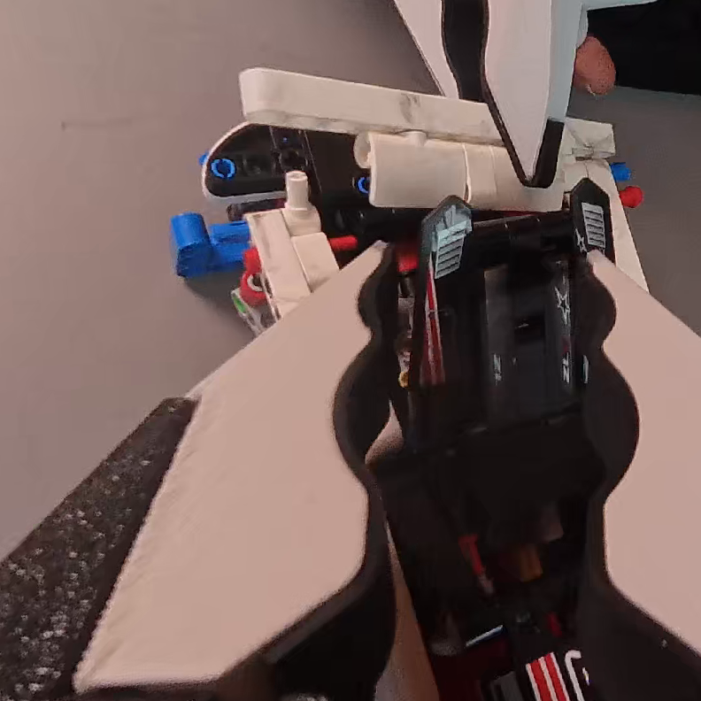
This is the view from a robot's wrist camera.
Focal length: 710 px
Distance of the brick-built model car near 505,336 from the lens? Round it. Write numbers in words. Fifteen centimetres
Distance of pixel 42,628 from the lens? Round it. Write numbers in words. Seven centimetres
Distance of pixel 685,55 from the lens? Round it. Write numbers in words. Twenty-four centimetres
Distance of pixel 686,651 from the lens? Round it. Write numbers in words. Six centimetres
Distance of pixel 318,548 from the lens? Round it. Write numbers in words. Eight centimetres
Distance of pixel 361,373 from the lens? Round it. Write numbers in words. Ten centimetres
